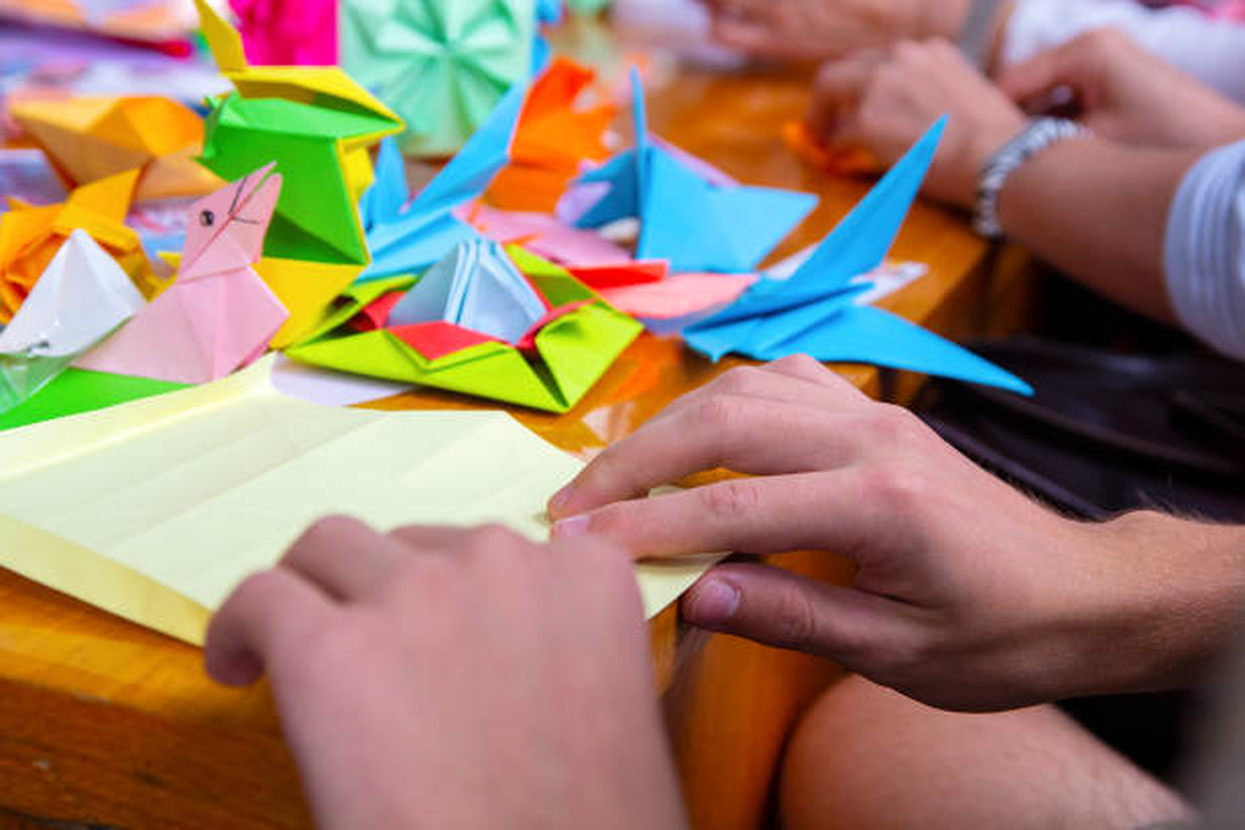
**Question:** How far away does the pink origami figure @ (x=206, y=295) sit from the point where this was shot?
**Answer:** 58.1 cm

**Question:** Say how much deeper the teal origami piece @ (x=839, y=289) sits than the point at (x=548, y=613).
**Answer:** 24.0 cm

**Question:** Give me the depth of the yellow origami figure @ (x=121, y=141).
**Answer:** 68.9 cm

